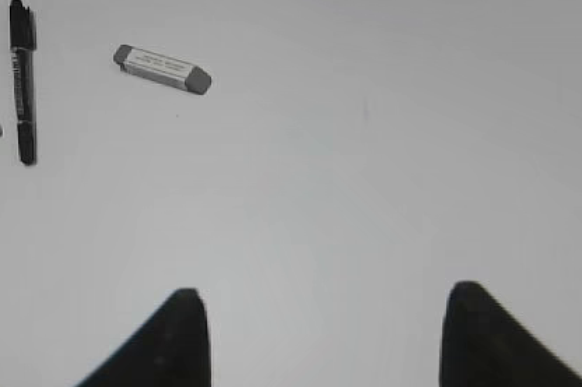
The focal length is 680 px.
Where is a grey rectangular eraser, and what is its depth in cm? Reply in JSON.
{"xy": [179, 74], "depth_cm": 44.6}
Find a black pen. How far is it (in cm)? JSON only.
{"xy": [20, 16], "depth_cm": 47.3}
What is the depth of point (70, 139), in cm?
43.3
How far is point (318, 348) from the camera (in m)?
0.36
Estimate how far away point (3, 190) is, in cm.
41.5
